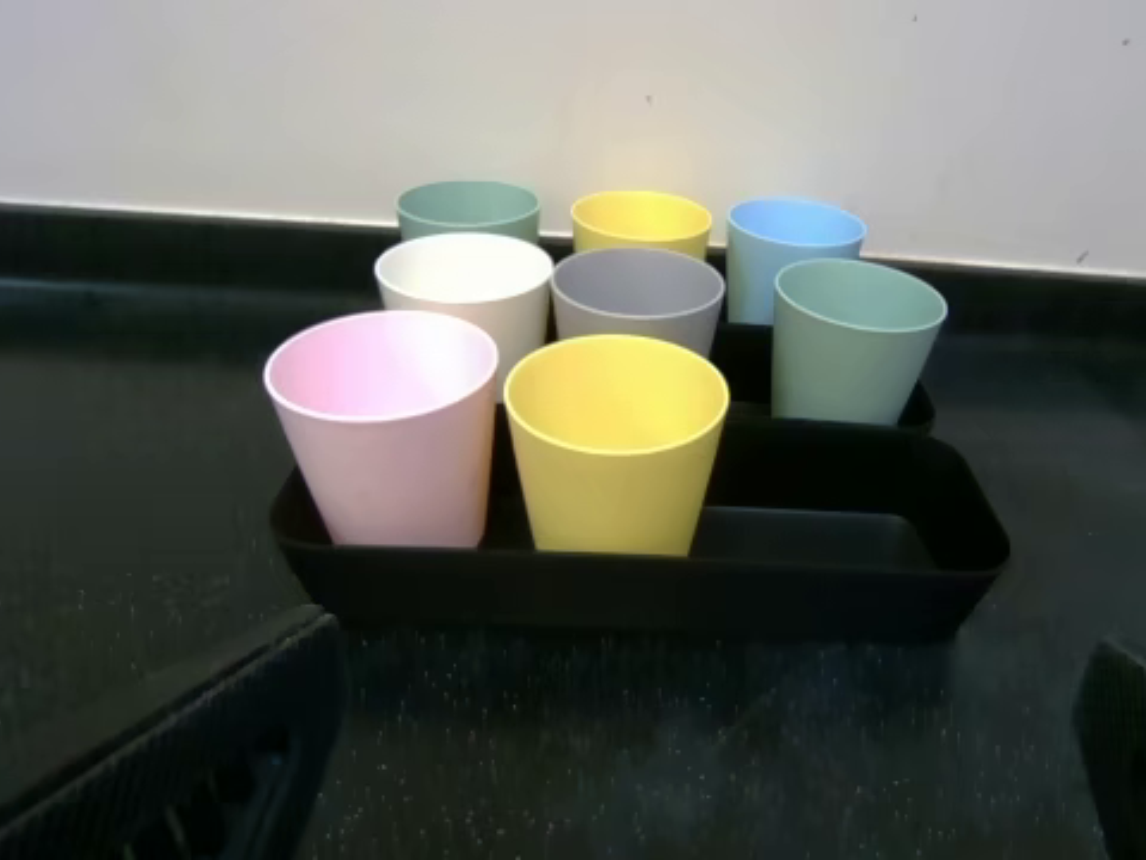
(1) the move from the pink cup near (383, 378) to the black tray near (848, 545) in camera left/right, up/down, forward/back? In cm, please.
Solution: 19.0cm to the right / 7.2cm down / 5.0cm forward.
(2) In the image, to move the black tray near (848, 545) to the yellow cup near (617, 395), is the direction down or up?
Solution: Up.
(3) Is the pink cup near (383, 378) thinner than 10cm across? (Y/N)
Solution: Y.
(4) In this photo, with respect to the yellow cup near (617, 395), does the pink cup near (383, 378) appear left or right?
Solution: Left.
